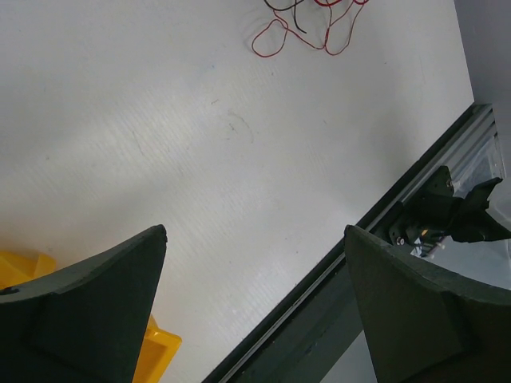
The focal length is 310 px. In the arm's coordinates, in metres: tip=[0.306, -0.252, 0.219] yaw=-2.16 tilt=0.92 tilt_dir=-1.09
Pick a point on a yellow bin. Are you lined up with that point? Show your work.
Yellow bin: at (160, 345)
Going straight down, the gripper lands at: (151, 195)
Gap right in the image ≈ -0.013 m (as if seen from straight overhead; perspective puts the point's pixel right of the landing spot)
Gap up in the image ≈ -0.123 m
Image right, in the arm's axes = (cos(yaw), sin(yaw)) = (cos(-2.16), sin(-2.16)) = (-0.556, -0.831)
Image up, in the arm's axes = (-sin(yaw), cos(yaw)) = (0.831, -0.556)
Move = gap right × image right + gap up × image up = -0.013 × (-0.556, -0.831) + (-0.123) × (0.831, -0.556) = (-0.095, 0.079) m
Goal = tip + move = (0.306, -0.252) + (-0.095, 0.079) = (0.211, -0.173) m
Distance to move = √((-0.095)² + 0.079²) = 0.124 m
Lined up (within 0.02 m)? 0.124 ≥ 0.02, so no
